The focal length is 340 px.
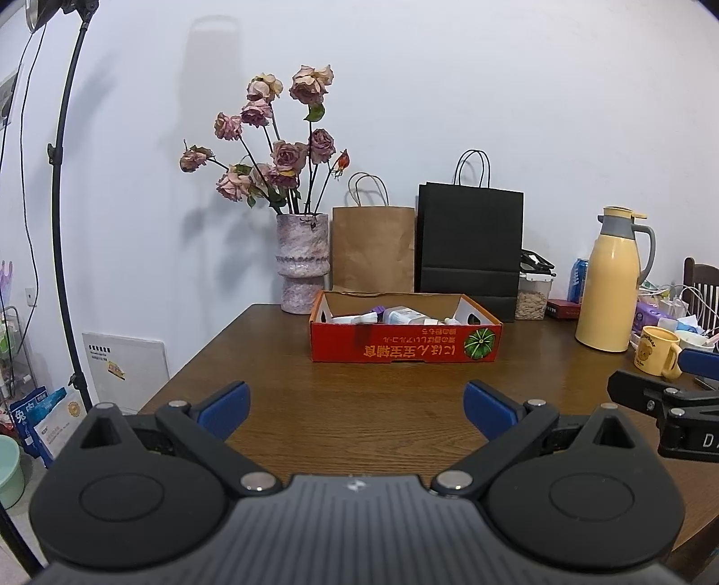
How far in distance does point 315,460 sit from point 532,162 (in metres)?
0.90

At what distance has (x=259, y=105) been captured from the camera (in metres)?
0.55

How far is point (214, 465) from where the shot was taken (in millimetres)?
62

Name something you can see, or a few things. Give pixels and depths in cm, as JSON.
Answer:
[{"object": "brown paper bag", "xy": [373, 248], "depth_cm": 79.9}, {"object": "shallow red cardboard box", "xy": [405, 349], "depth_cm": 54.0}, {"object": "brown wooden table", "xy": [360, 405], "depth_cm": 42.0}, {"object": "black paper bag", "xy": [470, 243], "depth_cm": 74.6}]

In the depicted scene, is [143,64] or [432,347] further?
[143,64]

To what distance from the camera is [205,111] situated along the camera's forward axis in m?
0.77

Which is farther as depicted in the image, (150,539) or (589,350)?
(589,350)

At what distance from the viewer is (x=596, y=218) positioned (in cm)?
81.7

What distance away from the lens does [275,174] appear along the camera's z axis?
62.7 cm

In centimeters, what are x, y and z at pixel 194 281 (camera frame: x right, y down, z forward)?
(-47.8, -5.4, 90.0)

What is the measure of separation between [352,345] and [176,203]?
2.289 feet

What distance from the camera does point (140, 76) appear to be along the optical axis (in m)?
0.73

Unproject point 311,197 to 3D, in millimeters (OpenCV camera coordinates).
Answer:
(-120, -265, 835)

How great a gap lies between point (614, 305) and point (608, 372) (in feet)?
0.51

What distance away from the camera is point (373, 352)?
540 millimetres

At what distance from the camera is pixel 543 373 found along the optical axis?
502 mm

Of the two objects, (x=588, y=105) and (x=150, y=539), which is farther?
(x=588, y=105)

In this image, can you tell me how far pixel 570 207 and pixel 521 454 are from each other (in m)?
1.00
